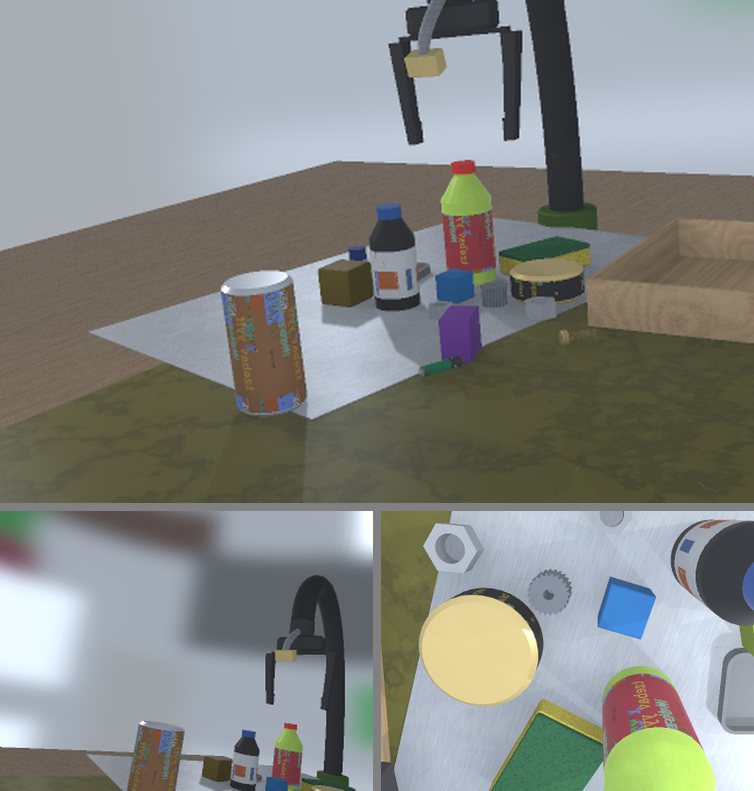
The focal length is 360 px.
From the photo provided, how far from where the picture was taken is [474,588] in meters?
0.275

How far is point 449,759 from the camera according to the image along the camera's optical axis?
338 millimetres

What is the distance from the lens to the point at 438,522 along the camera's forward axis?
26.6 cm

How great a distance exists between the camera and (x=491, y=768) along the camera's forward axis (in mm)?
338

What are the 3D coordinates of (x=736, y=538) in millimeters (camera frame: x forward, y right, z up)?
(168, 82, 55)

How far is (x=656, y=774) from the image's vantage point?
18.5cm

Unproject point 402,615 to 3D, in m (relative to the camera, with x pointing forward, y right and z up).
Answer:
(0.294, -0.129, 0.028)

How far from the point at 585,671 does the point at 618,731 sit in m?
0.084

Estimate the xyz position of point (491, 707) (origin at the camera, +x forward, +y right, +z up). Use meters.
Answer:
(0.316, -0.064, -0.048)

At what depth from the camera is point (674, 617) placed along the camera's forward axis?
0.906ft

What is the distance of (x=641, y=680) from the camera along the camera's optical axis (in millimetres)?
268

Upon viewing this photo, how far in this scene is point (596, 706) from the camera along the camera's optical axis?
1.012ft

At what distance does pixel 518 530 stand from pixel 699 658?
0.172 meters

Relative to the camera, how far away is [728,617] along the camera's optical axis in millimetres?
183
